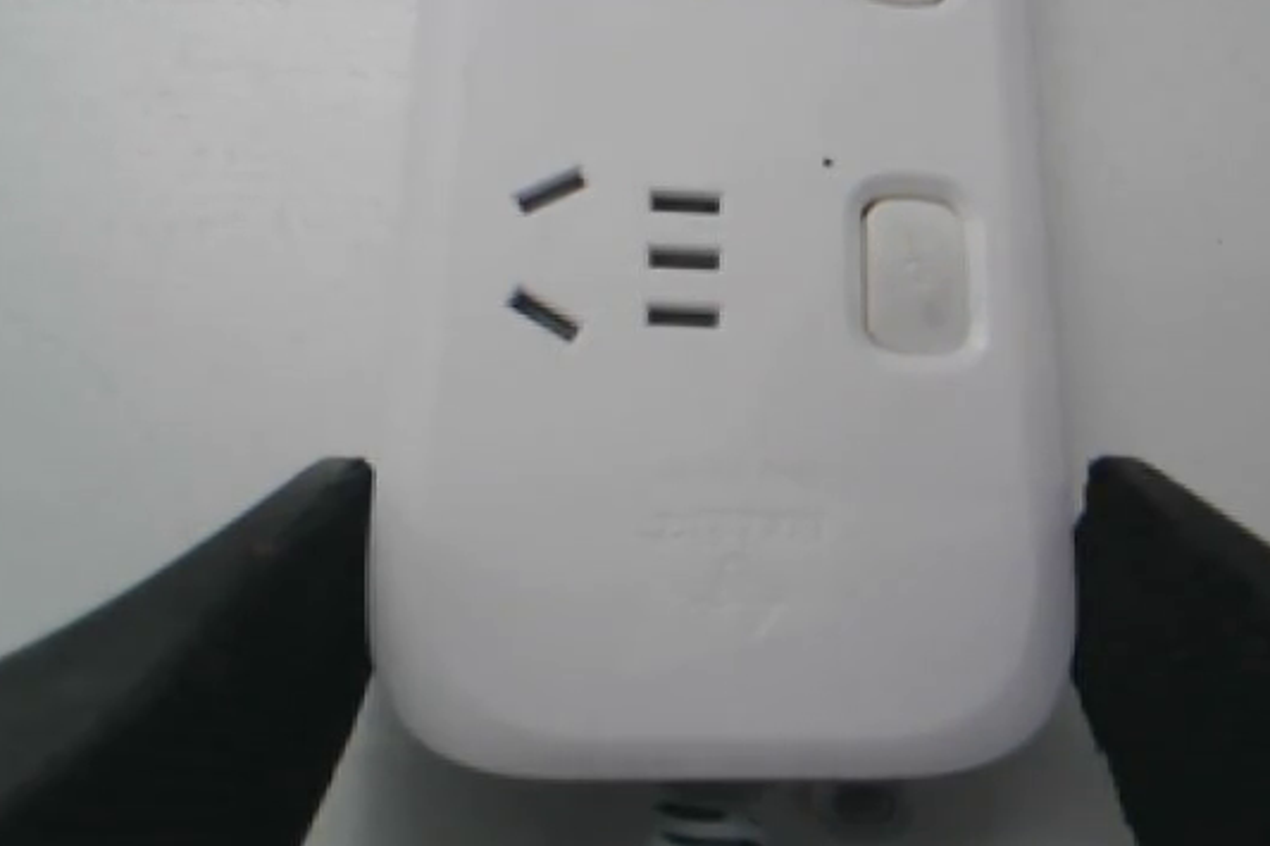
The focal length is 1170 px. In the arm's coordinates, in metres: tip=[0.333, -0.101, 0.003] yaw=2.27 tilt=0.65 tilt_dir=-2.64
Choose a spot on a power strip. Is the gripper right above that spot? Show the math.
Power strip: pixel (727, 406)
Spot straight below the gripper: (738, 591)
Error right in the picture ≈ -0.003 m
Error up in the picture ≈ 0.017 m
Picture right, in the arm's axes = (cos(yaw), sin(yaw)) = (cos(2.27), sin(2.27)) = (-0.644, 0.765)
Picture up, in the arm's axes = (-sin(yaw), cos(yaw)) = (-0.765, -0.644)
Move = error right × picture right + error up × picture up = -0.003 × (-0.644, 0.765) + 0.017 × (-0.765, -0.644) = (-0.011, -0.013) m
New position = tip + move = (0.333, -0.101) + (-0.011, -0.013) = (0.322, -0.114) m
Distance to move = √((-0.011)² + (-0.013)²) = 0.017 m
Lined up (within 0.02 m)? 0.017 < 0.02, so yes
